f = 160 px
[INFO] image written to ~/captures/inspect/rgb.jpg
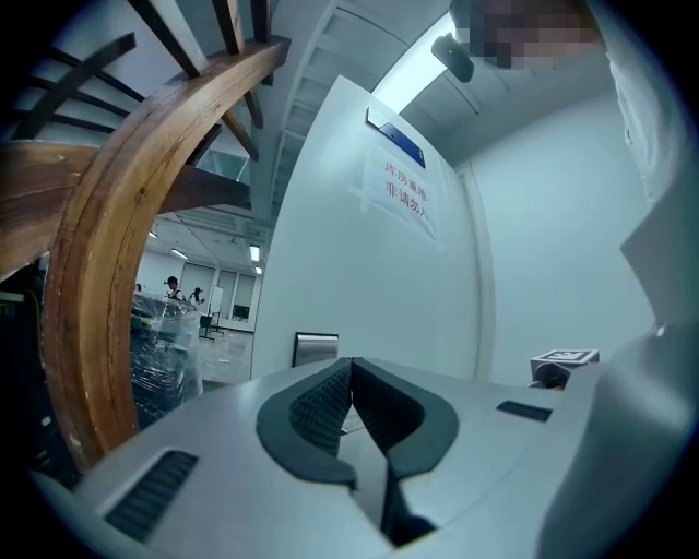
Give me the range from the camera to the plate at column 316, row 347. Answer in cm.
24.2
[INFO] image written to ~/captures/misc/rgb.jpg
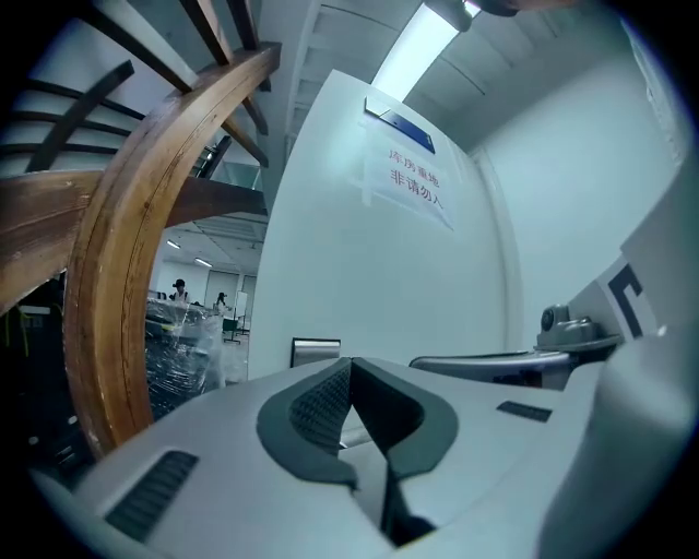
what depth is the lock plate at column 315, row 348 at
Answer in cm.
22.4
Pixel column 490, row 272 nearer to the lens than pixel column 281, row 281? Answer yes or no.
No
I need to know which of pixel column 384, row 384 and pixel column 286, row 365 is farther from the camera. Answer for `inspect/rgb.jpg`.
pixel column 286, row 365
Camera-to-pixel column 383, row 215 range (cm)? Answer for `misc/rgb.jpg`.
31.9
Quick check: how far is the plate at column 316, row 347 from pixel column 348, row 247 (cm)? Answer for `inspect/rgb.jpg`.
18.5
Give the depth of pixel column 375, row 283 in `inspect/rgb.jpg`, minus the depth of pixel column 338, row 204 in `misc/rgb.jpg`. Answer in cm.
5.2
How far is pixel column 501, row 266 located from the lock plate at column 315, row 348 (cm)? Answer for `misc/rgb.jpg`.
82.9
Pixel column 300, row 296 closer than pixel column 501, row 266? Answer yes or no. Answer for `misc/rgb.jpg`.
Yes
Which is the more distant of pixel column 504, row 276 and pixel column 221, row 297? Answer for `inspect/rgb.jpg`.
pixel column 221, row 297
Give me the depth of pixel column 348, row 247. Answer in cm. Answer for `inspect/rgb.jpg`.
30.5
